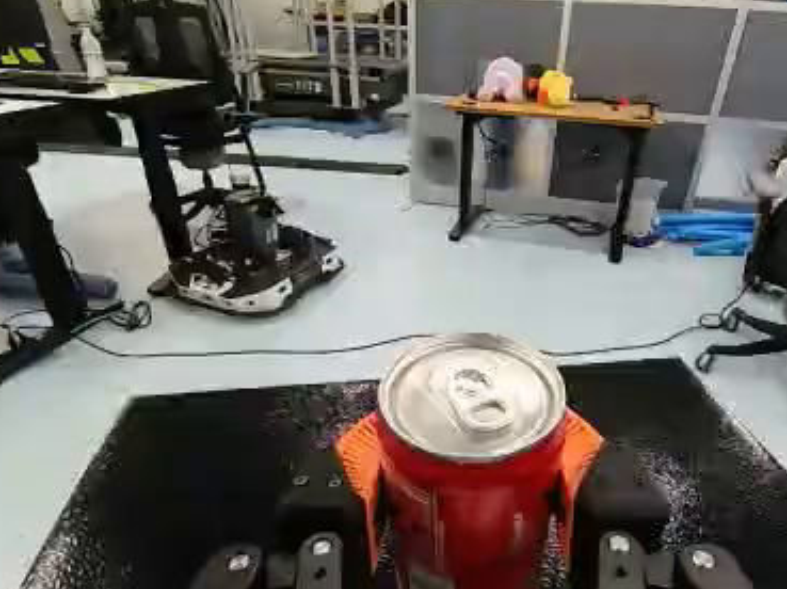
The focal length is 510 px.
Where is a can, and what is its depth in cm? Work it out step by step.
Position in the image: (472, 402)
Opposite edges: (384, 482), (548, 493)
Size in the image = sqrt((548 - 384)^2 + (493 - 482)^2) = 164 px
Actual size: about 5.0 cm
Distance = focal length * actual size / size in the image = 510 * 5.0 / 164 = 15.5 cm
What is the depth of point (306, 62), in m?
4.789
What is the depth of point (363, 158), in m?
4.151
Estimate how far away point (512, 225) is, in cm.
306.3
